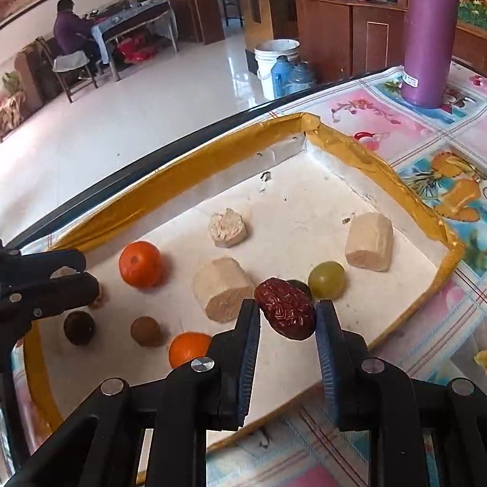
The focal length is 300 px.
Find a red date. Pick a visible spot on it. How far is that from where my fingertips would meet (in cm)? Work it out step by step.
Where the fingertips would meet: at (286, 313), depth ≈ 12.9 cm
Red date: at (285, 308), depth ≈ 11.7 cm
Forward = object depth - fingertip depth = 11.7 - 12.9 = -1.2 cm
Right of the fingertips ≈ 0.0 cm
Down from the fingertips ≈ -0.6 cm
Total distance = √(forward² + right² + down²) = √((-1.2)² + 0.0² + (-0.6)²) = 1.3 cm
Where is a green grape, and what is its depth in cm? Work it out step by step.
Pixel: (326, 280)
Edges: (308, 278), (347, 282)
Size in the image = √((347 - 308)² + (282 - 278)²) = 39 px
True size ≈ 2.5 cm
Distance = focal length · true size / size in the image = 300 · 2.5 / 39 = 19.2 cm
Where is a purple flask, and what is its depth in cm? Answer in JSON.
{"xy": [428, 29], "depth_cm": 26.8}
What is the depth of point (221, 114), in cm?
185.4
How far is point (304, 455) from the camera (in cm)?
13.6
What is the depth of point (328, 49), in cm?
132.3
